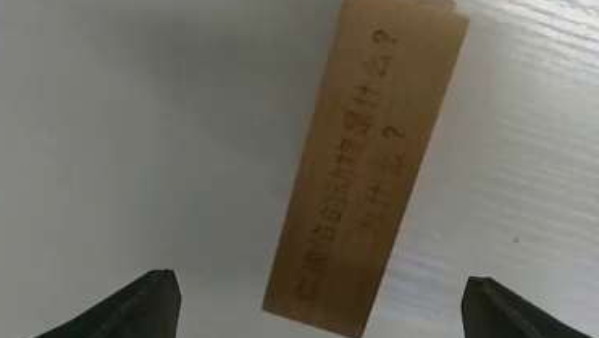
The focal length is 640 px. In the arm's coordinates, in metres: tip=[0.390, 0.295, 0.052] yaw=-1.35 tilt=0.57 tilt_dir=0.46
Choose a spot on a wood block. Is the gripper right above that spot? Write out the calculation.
Wood block: pixel (399, 33)
Spot straight below the gripper: (314, 291)
Error right in the picture ≈ 0.018 m
Error up in the picture ≈ 0.058 m
Picture right, in the arm's axes = (cos(yaw), sin(yaw)) = (cos(-1.35), sin(-1.35)) = (0.219, -0.976)
Picture up, in the arm's axes = (-sin(yaw), cos(yaw)) = (0.976, 0.219)
Move = error right × picture right + error up × picture up = 0.018 × (0.219, -0.976) + 0.058 × (0.976, 0.219) = (0.061, -0.005) m
Target = tip + move = (0.390, 0.295) + (0.061, -0.005) = (0.451, 0.290) m
Distance to move = √(0.061² + (-0.005)²) = 0.061 m
Lined up (within 0.02 m)? 0.061 ≥ 0.02, so no
